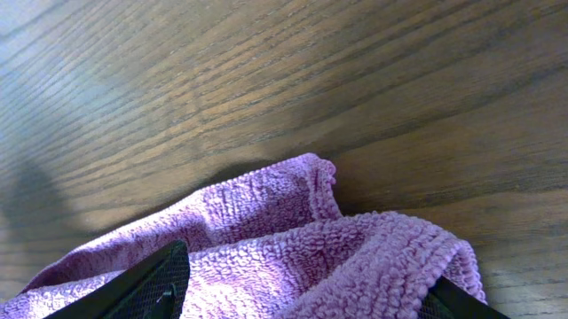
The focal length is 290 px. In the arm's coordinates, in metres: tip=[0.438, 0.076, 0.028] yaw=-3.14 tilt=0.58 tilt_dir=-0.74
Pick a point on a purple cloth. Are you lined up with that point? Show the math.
Purple cloth: at (290, 260)
Going straight down, the gripper lands at: (306, 242)
Error right in the image ≈ -0.007 m
Error up in the image ≈ -0.009 m
Image right, in the arm's axes = (cos(yaw), sin(yaw)) = (cos(-3.14), sin(-3.14)) = (-1.000, -0.002)
Image up, in the arm's axes = (-sin(yaw), cos(yaw)) = (0.002, -1.000)
Move = error right * image right + error up * image up = -0.007 * (-1.000, -0.002) + (-0.009) * (0.002, -1.000) = (0.007, 0.009) m
Goal = tip + move = (0.438, 0.076) + (0.007, 0.009) = (0.445, 0.085) m
Length of the move = sqrt(0.007^2 + 0.009^2) = 0.011 m
Lined up (within 0.02 m)? 0.011 < 0.02, so yes
